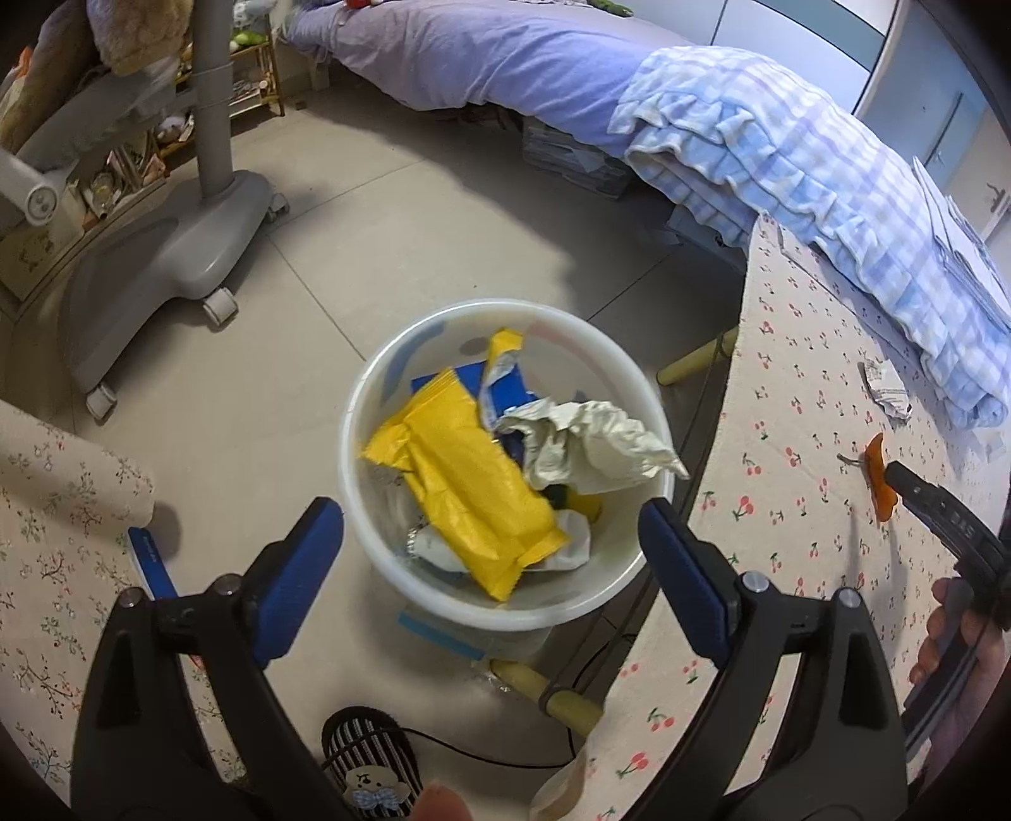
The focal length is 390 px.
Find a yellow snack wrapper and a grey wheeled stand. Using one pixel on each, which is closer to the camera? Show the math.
Yellow snack wrapper: at (472, 491), depth: about 20.2 cm
Grey wheeled stand: at (181, 249), depth: about 49.8 cm
Depths: 20.2 < 49.8
Closer to the camera: yellow snack wrapper
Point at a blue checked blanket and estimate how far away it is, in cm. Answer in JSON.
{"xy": [735, 137], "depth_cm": 30.4}
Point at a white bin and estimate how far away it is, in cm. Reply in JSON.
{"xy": [567, 357], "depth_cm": 25.7}
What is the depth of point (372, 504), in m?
0.188
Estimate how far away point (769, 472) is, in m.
0.199
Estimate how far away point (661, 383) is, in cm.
59.6
